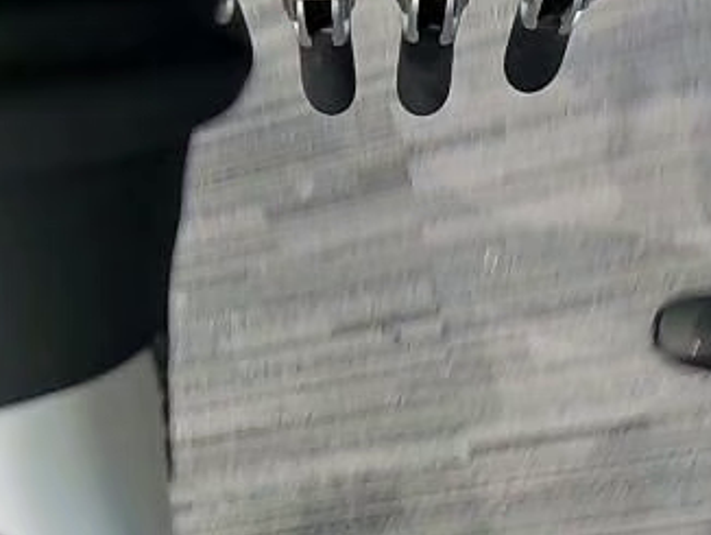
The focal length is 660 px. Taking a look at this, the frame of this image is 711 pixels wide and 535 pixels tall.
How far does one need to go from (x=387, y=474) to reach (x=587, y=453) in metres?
0.18

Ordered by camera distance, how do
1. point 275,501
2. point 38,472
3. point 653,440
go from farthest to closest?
point 275,501, point 653,440, point 38,472

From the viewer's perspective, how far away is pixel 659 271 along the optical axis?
0.55 metres

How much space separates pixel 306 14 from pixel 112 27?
0.12 meters

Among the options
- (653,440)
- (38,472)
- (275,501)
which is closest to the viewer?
(38,472)

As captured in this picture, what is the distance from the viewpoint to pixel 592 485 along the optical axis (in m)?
0.55

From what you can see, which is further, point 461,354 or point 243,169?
point 243,169

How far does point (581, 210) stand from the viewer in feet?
1.89

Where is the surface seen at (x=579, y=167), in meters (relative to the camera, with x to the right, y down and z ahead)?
(0.200, -0.090, 0.581)

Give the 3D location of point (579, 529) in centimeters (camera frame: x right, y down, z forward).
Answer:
(18.9, 22.2, 55.2)

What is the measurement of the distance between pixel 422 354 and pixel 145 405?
543 millimetres

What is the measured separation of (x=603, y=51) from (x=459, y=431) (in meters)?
0.36

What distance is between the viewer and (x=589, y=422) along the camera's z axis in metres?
0.55

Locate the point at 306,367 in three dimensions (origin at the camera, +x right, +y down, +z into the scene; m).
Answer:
(-0.047, 0.096, 0.635)

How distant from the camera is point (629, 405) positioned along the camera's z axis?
546 millimetres

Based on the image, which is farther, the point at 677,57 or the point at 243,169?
the point at 243,169

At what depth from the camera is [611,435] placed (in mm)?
548

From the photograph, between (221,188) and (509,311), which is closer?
(509,311)

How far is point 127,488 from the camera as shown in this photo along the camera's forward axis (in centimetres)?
6.9

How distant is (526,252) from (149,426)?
547 mm

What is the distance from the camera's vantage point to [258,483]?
0.64 metres

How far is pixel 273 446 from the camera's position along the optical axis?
2.097 ft

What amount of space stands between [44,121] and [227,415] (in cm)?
64.0
